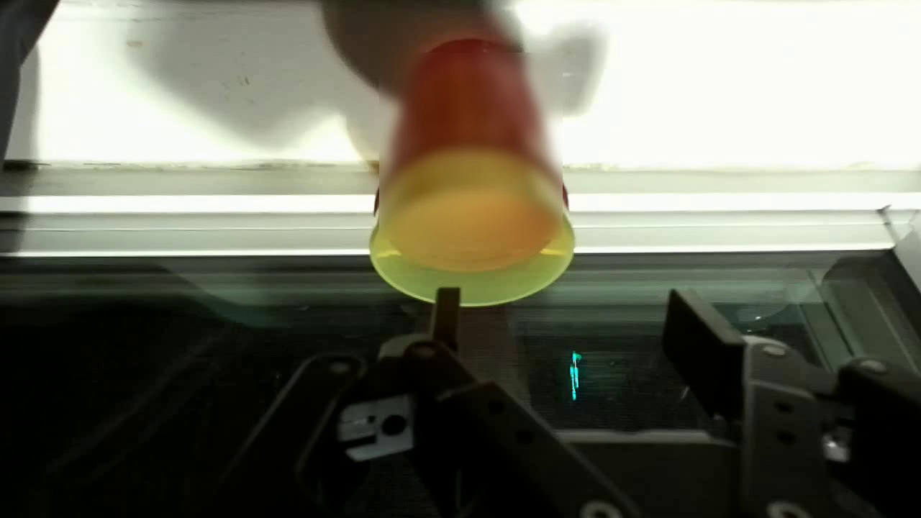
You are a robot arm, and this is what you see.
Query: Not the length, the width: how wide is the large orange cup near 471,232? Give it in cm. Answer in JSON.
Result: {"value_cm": 6.4}
